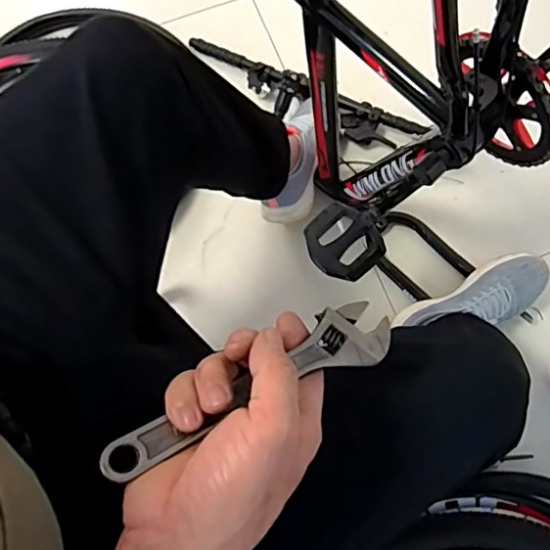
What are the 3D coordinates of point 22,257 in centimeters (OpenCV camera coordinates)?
(-19.2, -1.6, 50.7)

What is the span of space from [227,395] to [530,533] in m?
0.574

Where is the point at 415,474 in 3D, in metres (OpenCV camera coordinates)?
(0.121, 0.167, 0.457)

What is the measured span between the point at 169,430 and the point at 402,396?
0.804ft

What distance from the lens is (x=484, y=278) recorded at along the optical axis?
34.07 inches

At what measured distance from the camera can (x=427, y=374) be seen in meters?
0.514

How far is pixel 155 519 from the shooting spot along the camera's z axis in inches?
11.70

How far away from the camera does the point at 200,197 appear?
1.124 meters

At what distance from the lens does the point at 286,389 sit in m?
0.308

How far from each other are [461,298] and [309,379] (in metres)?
0.556

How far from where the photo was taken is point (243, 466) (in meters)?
0.286

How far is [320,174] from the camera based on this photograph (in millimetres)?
1008

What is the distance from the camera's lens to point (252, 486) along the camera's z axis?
11.16 inches

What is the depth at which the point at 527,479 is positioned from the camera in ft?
2.785

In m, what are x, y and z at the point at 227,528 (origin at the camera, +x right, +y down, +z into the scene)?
(-0.018, 0.119, 0.281)
